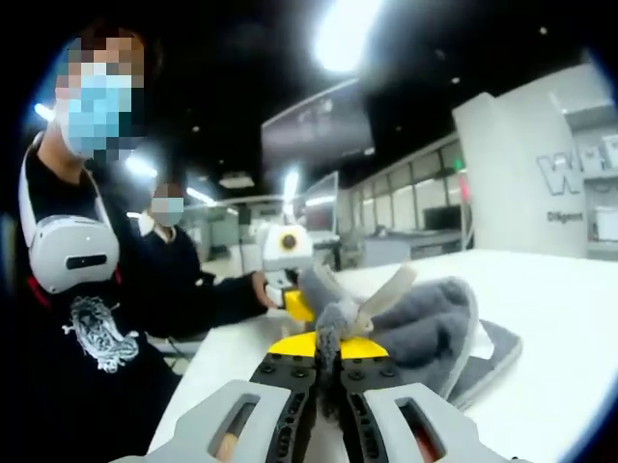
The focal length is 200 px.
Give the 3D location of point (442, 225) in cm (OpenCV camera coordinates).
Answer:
(227.5, -31.1, 338.3)

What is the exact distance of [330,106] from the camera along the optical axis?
0.705 m

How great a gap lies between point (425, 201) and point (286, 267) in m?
4.260

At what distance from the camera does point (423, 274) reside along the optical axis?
1.986 feet

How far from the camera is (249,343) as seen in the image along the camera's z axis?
0.278m

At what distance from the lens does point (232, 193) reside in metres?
4.297

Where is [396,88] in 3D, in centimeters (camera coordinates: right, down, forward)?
(103.8, -216.4, 213.2)

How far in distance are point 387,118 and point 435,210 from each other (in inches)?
78.35

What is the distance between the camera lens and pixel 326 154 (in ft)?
2.525

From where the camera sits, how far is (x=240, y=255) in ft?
12.300

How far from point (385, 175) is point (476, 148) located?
3.086 meters

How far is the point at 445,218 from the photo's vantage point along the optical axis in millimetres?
3301

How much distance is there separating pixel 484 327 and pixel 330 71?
2642 mm

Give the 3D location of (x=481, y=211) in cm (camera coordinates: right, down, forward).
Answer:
(206.7, -39.0, 204.9)

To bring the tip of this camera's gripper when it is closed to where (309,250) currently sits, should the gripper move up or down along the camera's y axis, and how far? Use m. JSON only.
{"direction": "up", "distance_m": 0.042}

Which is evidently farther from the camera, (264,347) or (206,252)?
(206,252)

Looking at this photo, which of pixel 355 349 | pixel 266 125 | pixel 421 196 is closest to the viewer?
pixel 355 349

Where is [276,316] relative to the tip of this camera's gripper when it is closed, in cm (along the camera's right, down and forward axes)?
(-10.5, 9.8, 26.1)

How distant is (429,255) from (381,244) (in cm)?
61.6

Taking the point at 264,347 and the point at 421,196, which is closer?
the point at 264,347

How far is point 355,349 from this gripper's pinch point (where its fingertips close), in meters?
0.043

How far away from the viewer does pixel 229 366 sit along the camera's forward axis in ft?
0.707

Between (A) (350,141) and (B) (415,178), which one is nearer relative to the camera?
(A) (350,141)

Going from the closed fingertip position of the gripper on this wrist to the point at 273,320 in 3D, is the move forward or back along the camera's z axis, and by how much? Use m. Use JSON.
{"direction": "forward", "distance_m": 0.241}

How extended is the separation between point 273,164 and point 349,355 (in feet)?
3.331

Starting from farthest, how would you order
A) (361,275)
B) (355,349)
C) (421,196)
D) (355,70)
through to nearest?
(421,196) → (355,70) → (361,275) → (355,349)

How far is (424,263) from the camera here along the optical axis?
2.489ft
